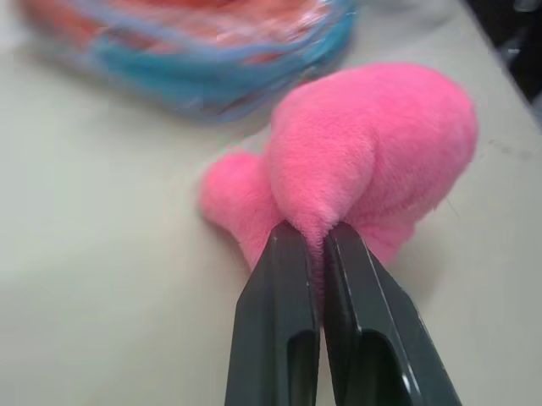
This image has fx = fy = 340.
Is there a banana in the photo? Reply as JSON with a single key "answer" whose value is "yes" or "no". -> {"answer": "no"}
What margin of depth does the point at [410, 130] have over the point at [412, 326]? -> 0.029 metres
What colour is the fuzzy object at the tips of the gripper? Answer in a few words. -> Bright pink
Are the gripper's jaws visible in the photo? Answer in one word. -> Yes
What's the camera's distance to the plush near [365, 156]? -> 0.084 metres
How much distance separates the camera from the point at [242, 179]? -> 0.117 metres
